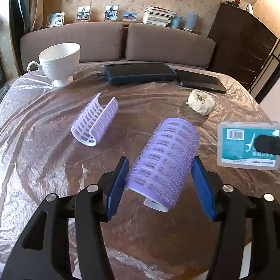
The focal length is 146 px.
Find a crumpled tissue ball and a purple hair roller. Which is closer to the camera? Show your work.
Crumpled tissue ball: pixel (201, 102), depth ≈ 25.5 cm
Purple hair roller: pixel (163, 161), depth ≈ 9.0 cm
Compare the depths: 9.0 < 25.5
Closer to the camera: purple hair roller
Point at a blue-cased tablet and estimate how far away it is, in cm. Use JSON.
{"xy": [139, 72], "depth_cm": 28.1}
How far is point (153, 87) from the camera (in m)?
0.29
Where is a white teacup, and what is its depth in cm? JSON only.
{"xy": [59, 62], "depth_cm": 18.0}
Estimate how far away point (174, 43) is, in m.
1.18
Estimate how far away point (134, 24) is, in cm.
99.0
